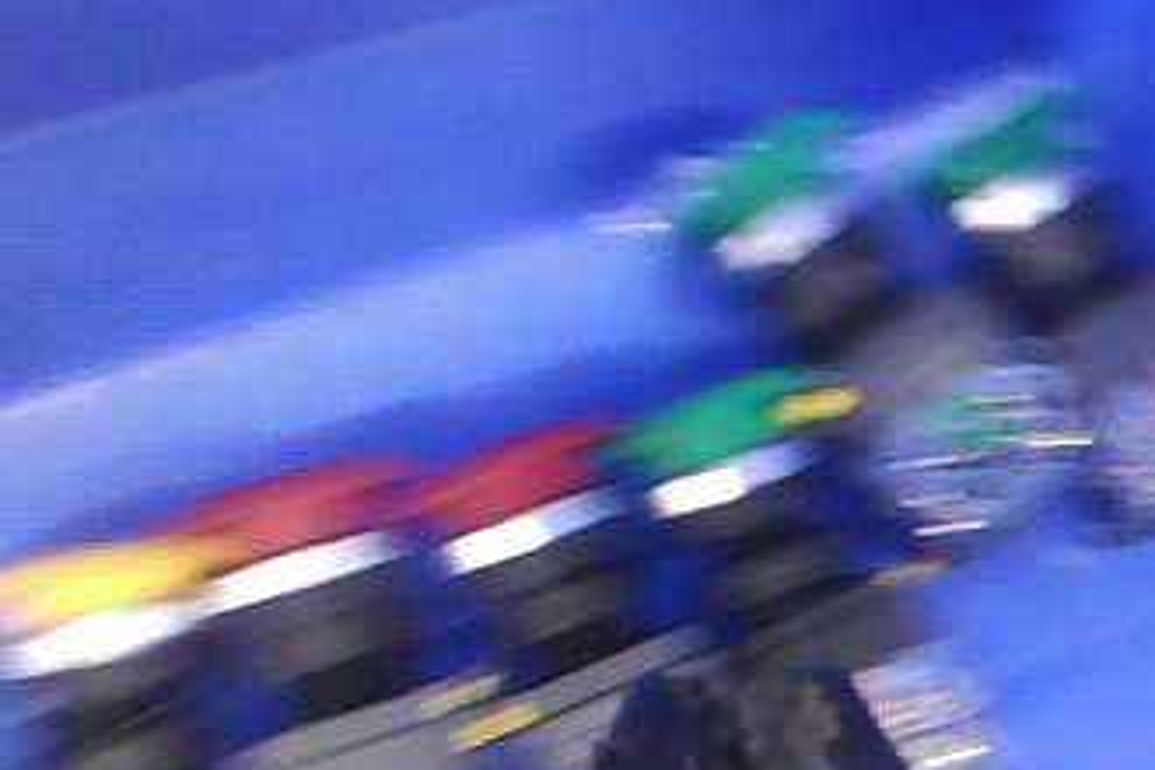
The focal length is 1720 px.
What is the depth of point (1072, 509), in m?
0.300
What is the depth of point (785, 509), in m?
0.266
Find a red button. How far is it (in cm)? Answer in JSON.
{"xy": [302, 509], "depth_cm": 25.1}
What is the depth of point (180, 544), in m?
0.247
